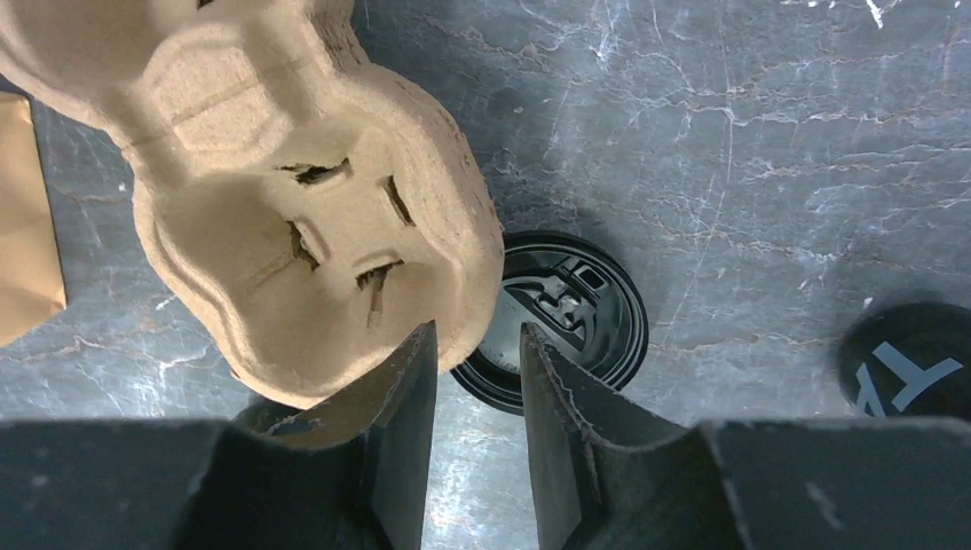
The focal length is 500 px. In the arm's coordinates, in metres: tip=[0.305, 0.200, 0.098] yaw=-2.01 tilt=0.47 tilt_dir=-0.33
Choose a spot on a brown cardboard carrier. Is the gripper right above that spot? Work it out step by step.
Brown cardboard carrier: at (318, 228)
Spot straight below the gripper: (479, 320)
Offset right in the picture: about -0.065 m
Offset up in the picture: about 0.016 m
Picture right, in the arm's axes = (cos(yaw), sin(yaw)) = (cos(-2.01), sin(-2.01)) = (-0.425, -0.905)
Picture up, in the arm's axes = (-sin(yaw), cos(yaw)) = (0.905, -0.425)
Move = offset right * picture right + offset up * picture up = -0.065 * (-0.425, -0.905) + 0.016 * (0.905, -0.425) = (0.042, 0.052) m
Goal = tip + move = (0.305, 0.200) + (0.042, 0.052) = (0.347, 0.252) m
Distance to move = sqrt(0.042^2 + 0.052^2) = 0.067 m
Lined up (within 0.02 m)? 0.067 >= 0.02, so no
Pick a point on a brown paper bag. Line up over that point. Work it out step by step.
Brown paper bag: at (31, 281)
Spot straight below the gripper: (479, 320)
Offset right in the picture: about -0.223 m
Offset up in the picture: about -0.022 m, after correcting for the viewing angle (in raw pixels, the point is above the landing spot)
Picture right, in the arm's axes = (cos(yaw), sin(yaw)) = (cos(-2.01), sin(-2.01)) = (-0.425, -0.905)
Picture up, in the arm's axes = (-sin(yaw), cos(yaw)) = (0.905, -0.425)
Move = offset right * picture right + offset up * picture up = -0.223 * (-0.425, -0.905) + (-0.022) * (0.905, -0.425) = (0.075, 0.211) m
Goal = tip + move = (0.305, 0.200) + (0.075, 0.211) = (0.380, 0.411) m
Distance to move = sqrt(0.075^2 + 0.211^2) = 0.224 m
Lined up to begin with (within 0.02 m)? 0.224 >= 0.02, so no
